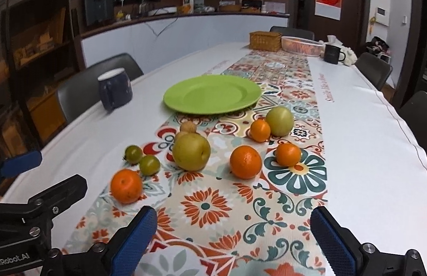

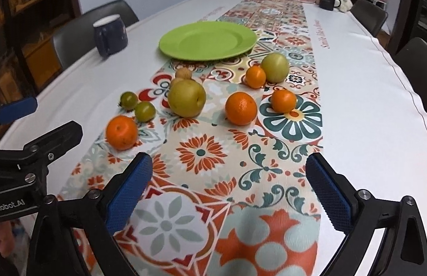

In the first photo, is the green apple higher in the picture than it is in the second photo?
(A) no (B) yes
(A) no
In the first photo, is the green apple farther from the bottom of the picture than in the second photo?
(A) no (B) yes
(A) no
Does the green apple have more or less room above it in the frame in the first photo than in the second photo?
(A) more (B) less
(A) more
